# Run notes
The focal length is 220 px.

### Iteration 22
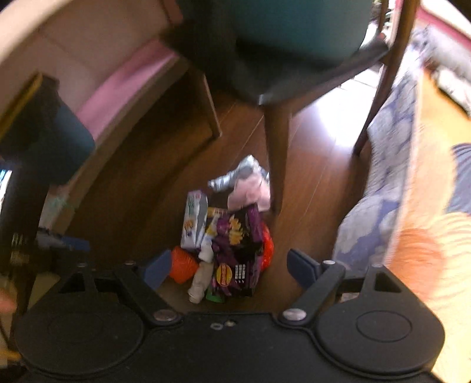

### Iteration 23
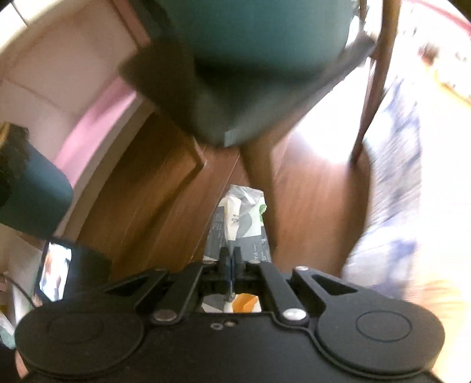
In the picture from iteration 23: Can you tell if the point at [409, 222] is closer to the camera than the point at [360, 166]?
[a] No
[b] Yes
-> [b] Yes
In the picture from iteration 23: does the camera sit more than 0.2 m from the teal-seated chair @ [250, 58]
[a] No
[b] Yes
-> [a] No
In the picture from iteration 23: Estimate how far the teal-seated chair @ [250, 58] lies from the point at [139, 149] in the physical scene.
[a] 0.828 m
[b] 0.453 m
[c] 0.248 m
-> [a] 0.828 m
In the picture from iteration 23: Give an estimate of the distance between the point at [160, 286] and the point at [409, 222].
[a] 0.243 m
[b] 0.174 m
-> [a] 0.243 m
